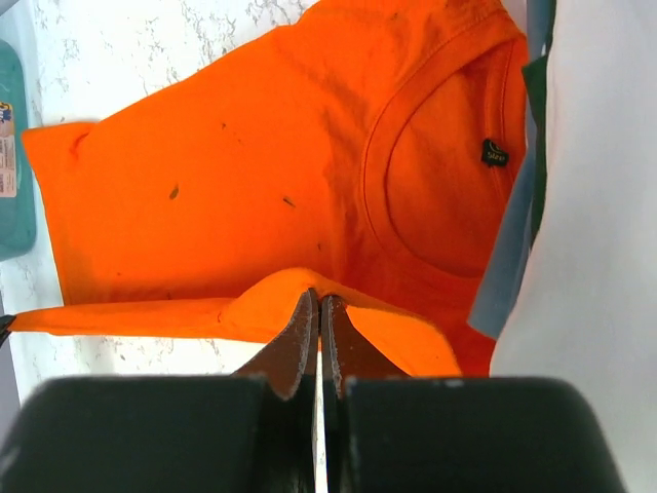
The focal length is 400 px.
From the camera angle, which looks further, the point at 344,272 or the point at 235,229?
the point at 235,229

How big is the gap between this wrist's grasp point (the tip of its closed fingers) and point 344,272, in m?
0.17

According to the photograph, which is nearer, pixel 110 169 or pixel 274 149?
pixel 274 149

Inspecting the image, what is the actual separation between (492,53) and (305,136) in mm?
142

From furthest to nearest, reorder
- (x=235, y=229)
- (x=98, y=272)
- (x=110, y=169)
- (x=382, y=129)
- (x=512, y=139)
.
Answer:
1. (x=98, y=272)
2. (x=110, y=169)
3. (x=235, y=229)
4. (x=382, y=129)
5. (x=512, y=139)

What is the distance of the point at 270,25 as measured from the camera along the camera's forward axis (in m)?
0.33

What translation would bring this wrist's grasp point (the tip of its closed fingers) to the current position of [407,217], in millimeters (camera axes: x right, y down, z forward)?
(60, -42, 140)

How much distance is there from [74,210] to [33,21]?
0.838 ft

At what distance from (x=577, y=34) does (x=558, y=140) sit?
31mm

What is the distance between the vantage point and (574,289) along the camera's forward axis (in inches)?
4.73

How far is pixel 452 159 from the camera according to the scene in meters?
0.27

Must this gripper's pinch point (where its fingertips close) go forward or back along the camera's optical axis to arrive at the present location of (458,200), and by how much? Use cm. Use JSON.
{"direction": "forward", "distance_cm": 11.8}

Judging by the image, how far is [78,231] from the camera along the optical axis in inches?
20.48

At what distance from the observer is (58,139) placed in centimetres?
48.9

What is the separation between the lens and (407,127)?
279 mm

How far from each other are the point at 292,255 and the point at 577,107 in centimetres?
25.5

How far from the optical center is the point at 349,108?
293mm

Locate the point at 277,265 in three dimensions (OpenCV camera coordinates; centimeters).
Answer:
(-4.3, 1.6, 35.6)

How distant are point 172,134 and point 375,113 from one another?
219 millimetres

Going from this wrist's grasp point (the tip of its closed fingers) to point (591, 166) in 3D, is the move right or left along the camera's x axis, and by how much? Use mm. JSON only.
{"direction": "right", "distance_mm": 79}

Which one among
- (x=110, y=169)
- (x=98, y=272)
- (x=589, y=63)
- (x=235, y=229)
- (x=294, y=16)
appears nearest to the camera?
(x=589, y=63)

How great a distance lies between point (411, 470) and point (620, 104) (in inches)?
4.88

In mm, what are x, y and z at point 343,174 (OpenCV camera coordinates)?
(13, -56, 306)

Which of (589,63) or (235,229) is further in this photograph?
(235,229)

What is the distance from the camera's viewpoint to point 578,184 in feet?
0.39

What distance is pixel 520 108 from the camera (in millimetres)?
241

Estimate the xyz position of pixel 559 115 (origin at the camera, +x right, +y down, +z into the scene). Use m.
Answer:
(0.073, -0.041, 0.125)
